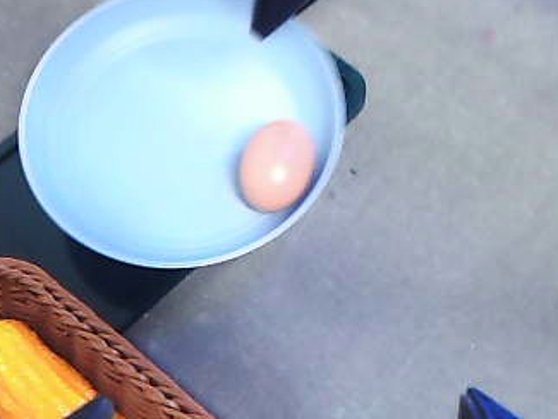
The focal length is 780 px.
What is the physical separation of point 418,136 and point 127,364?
269 millimetres

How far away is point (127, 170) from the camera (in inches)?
21.15

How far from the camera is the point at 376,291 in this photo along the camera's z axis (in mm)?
504

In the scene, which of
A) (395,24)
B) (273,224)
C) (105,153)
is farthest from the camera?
(395,24)

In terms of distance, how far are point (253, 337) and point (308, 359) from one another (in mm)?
38

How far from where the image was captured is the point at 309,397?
47.2 centimetres

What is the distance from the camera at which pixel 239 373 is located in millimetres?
480

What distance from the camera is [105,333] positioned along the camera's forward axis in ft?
1.400

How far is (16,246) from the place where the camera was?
0.521m

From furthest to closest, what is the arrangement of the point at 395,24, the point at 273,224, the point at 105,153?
the point at 395,24 → the point at 105,153 → the point at 273,224

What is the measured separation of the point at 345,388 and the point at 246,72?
239 millimetres

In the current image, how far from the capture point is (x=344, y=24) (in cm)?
61.4

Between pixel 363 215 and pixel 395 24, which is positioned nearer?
pixel 363 215

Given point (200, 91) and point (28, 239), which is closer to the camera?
point (28, 239)

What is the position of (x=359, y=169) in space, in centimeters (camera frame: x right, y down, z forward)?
(5.7, -2.8, 54.8)

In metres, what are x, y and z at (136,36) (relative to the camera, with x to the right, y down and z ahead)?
(-0.105, -0.127, 0.580)

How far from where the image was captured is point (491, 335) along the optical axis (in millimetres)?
487

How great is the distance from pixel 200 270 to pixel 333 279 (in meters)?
0.088

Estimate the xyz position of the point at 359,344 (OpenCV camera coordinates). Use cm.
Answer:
(5.1, 8.5, 48.7)

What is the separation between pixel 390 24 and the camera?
2.012ft

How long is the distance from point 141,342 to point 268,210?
0.116 m

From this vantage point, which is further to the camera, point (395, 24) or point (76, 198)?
point (395, 24)

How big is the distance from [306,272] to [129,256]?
0.115m
